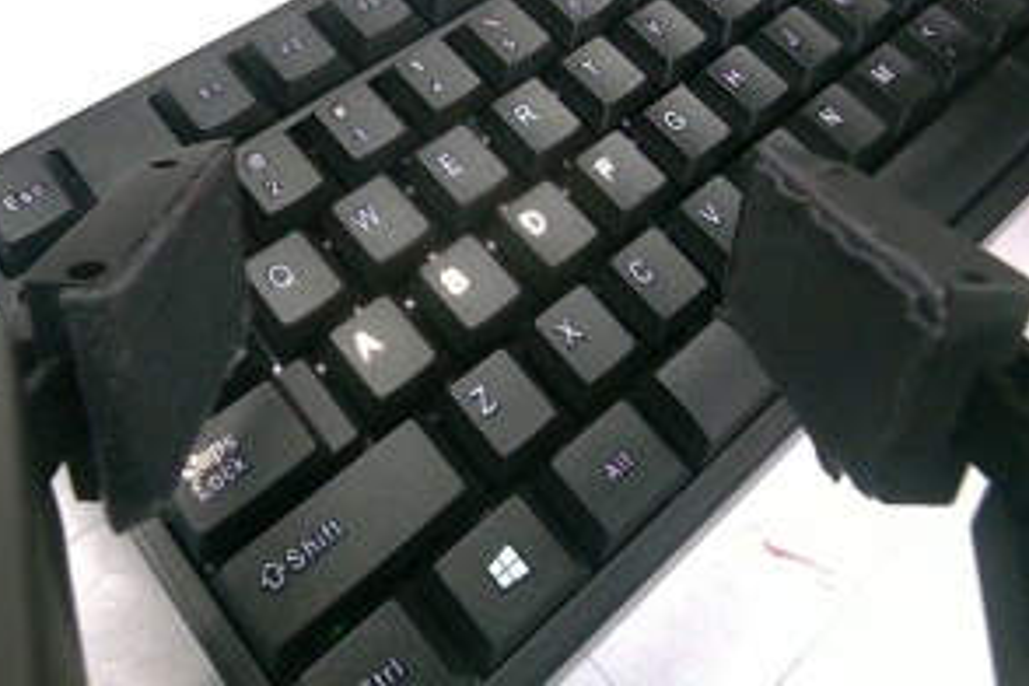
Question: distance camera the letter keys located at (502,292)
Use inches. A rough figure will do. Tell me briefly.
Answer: Depth: 5 inches.

